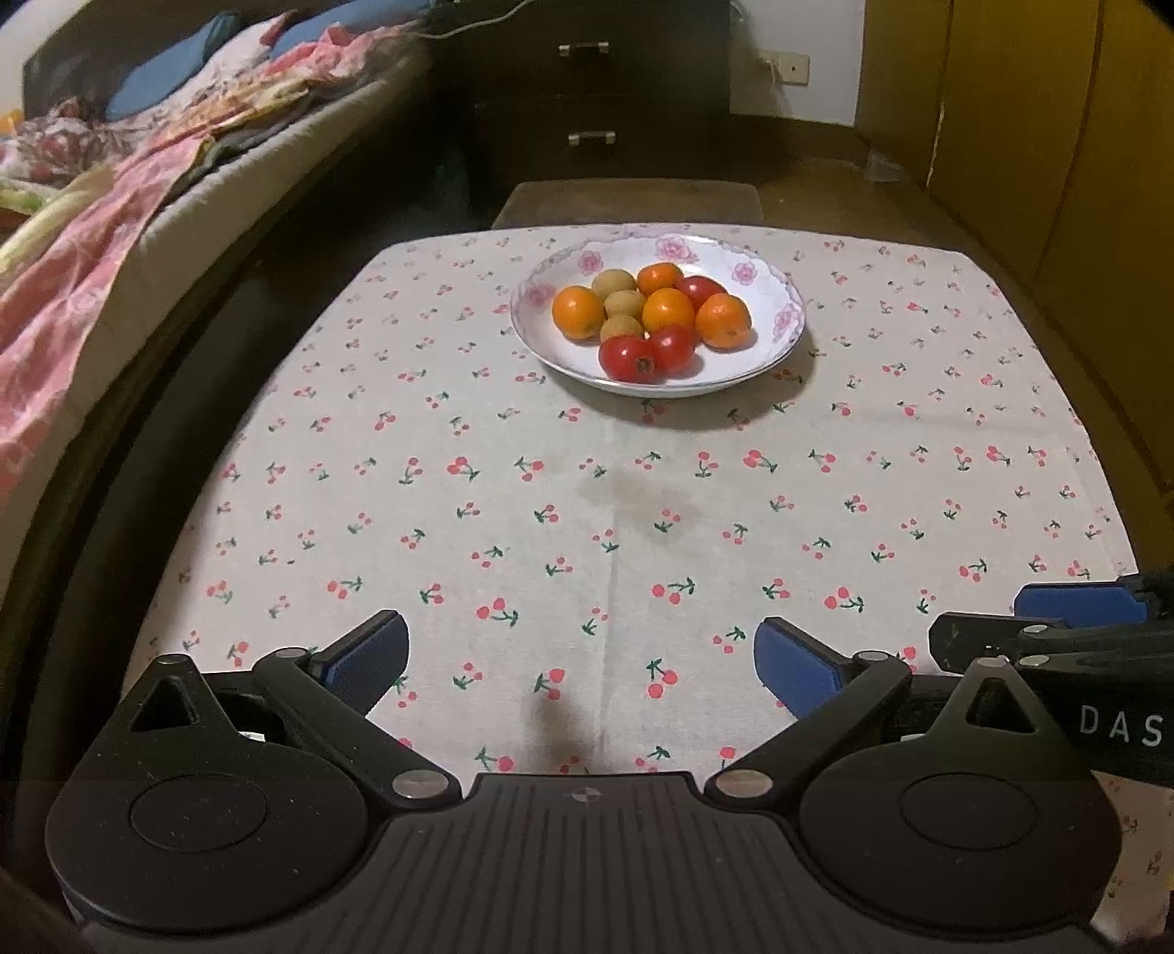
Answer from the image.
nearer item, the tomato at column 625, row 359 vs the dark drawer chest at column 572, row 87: tomato
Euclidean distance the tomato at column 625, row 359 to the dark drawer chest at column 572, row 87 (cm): 91.6
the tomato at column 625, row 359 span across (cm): 3.1
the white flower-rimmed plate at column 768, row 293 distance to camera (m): 0.346
